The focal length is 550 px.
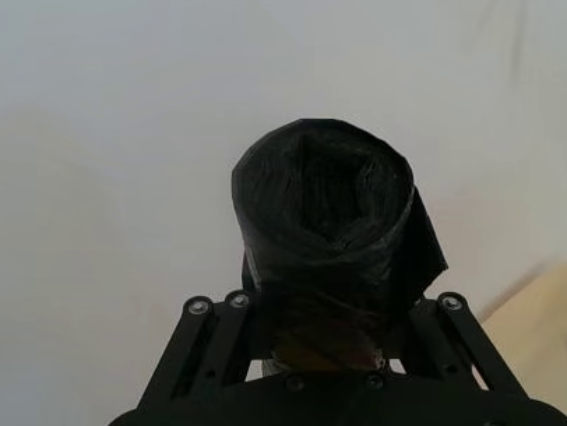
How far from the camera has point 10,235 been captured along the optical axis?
23.3cm

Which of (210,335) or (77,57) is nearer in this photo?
(210,335)

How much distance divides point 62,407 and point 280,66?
20.5 centimetres

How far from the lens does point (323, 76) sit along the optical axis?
0.324m

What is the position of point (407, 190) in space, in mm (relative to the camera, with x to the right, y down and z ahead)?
(29, -5, 130)

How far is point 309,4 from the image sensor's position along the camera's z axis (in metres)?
0.301

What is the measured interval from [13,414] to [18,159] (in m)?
0.117

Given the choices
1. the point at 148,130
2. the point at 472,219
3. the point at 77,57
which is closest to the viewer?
the point at 77,57

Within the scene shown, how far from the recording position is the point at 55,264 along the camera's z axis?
0.810 ft

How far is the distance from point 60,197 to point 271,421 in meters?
0.167

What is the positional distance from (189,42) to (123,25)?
34 mm

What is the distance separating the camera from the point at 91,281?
10.26 inches

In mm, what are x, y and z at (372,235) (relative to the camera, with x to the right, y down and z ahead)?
(20, 5, 125)

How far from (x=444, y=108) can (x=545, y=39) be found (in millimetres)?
157

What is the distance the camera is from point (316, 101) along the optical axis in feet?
1.073

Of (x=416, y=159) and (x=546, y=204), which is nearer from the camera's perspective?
(x=416, y=159)

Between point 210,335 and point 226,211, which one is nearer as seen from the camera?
point 210,335

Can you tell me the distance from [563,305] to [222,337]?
637mm

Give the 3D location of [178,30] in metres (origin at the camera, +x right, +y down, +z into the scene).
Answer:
(-0.049, -0.085, 0.255)

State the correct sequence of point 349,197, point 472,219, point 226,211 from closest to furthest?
point 349,197
point 226,211
point 472,219

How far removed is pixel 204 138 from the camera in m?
0.283

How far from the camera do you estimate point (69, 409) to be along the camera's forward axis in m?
0.271

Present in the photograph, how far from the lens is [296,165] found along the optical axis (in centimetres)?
13.7
